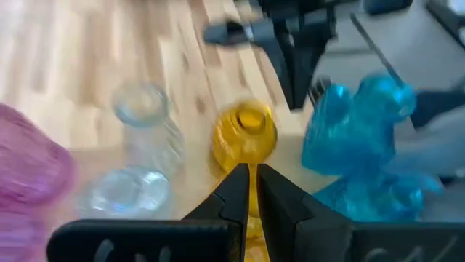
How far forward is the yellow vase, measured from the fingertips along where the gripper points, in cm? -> 8.6 cm
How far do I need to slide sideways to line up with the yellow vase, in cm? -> Left: 0.2 cm
